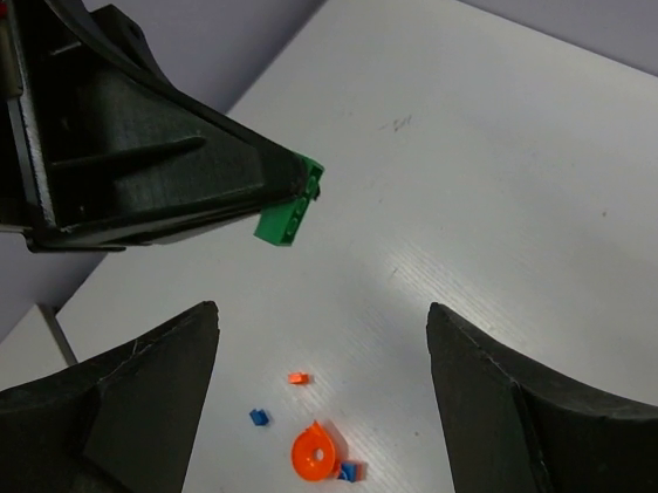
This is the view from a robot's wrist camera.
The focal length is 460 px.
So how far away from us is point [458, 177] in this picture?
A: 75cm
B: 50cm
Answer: B
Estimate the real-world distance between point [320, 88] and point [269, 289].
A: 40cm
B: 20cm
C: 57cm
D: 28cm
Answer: D
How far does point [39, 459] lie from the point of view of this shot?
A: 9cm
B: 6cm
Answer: B
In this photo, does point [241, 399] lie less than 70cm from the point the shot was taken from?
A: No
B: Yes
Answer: B
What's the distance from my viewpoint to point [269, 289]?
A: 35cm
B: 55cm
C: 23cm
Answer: B
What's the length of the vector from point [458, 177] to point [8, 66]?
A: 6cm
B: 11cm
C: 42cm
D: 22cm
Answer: C
